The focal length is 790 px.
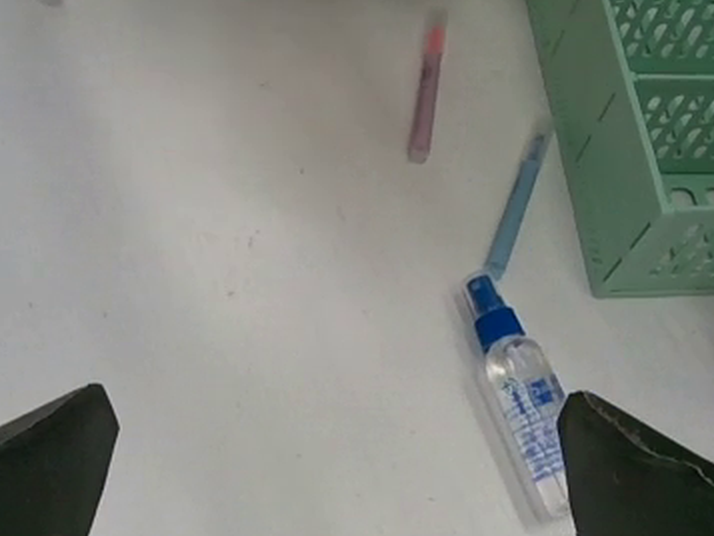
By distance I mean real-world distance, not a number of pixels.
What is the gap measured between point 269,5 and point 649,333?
31.7 centimetres

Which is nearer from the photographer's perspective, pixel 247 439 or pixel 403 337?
pixel 247 439

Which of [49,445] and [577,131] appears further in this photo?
[577,131]

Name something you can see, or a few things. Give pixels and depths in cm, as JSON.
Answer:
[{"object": "small spray bottle", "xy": [523, 397], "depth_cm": 38.0}]

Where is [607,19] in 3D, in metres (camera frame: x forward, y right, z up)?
(0.424, 0.134, 0.132)

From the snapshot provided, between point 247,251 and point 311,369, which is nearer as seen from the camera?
point 311,369

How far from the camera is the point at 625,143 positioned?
1.319ft

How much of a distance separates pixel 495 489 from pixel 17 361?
24.7cm

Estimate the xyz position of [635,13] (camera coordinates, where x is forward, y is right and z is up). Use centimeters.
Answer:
(48.1, 16.9, 15.4)

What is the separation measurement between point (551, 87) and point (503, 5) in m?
0.081

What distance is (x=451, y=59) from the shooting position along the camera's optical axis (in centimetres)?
51.7

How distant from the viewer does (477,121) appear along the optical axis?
19.46 inches

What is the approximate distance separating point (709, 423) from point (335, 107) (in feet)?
0.926

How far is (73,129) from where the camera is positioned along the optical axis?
1.517 ft

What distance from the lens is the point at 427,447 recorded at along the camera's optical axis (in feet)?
1.276

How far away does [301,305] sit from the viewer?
42.1 centimetres

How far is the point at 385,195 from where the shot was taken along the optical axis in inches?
18.14

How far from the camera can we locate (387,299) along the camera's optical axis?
42.7 cm
